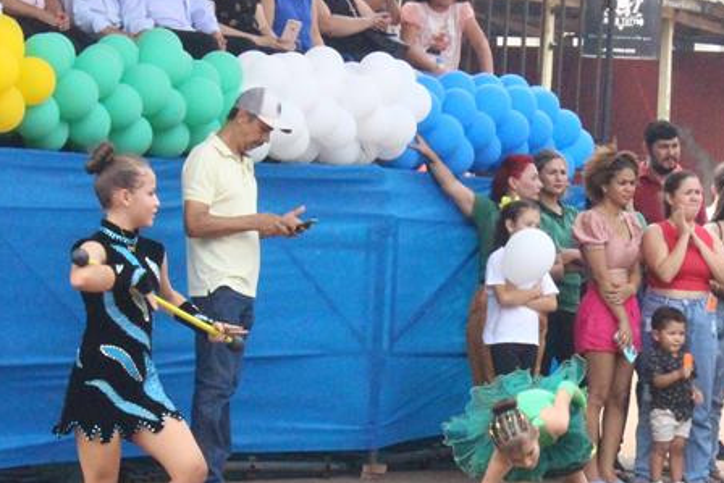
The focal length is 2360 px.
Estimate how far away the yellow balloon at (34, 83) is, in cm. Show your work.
Edges: (31, 55), (31, 105)
Physical size ≈ 22.6 cm
Size in the image = 105 − 55 = 50 px
Distance = focal length × physical size ÷ size in the image = 2360 × 22.6 ÷ 50 = 1066.7 cm
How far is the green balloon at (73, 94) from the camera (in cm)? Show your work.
Edges: (76, 68), (76, 120)
Physical size ≈ 24.0 cm
Size in the image = 120 − 68 = 52 px
Distance = focal length × physical size ÷ size in the image = 2360 × 24.0 ÷ 52 = 1089.2 cm
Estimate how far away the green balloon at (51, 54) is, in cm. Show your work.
Edges: (30, 36), (71, 68)
Physical size ≈ 23.7 cm
Size in the image = √((71 − 30)² + (68 − 36)²) = 52 px
Distance = focal length × physical size ÷ size in the image = 2360 × 23.7 ÷ 52 = 1075.6 cm
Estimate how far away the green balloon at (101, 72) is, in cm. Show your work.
Edges: (81, 51), (114, 89)
Physical size ≈ 23.3 cm
Size in the image = √((114 − 81)² + (89 − 51)²) = 50 px
Distance = focal length × physical size ÷ size in the image = 2360 × 23.3 ÷ 50 = 1099.8 cm
